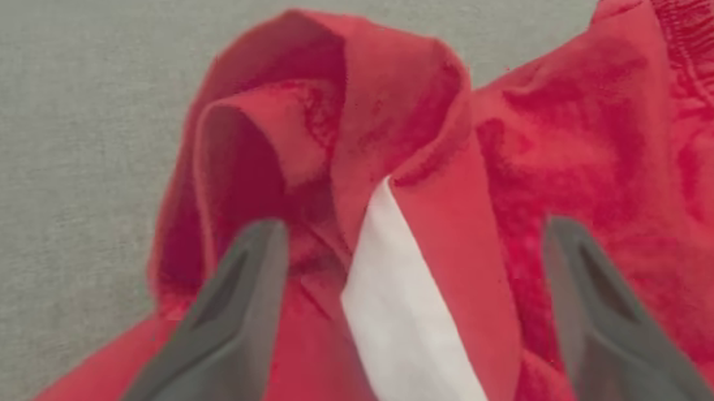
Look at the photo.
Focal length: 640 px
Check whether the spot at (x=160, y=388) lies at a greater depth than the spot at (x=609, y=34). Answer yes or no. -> No
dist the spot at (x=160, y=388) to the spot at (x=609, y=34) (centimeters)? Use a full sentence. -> The segment joining the spot at (x=160, y=388) and the spot at (x=609, y=34) has a length of 15.7 cm.
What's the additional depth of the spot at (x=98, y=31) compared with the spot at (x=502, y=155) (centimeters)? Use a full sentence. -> From the camera, the spot at (x=98, y=31) is more distant than the spot at (x=502, y=155) by 11.4 cm.
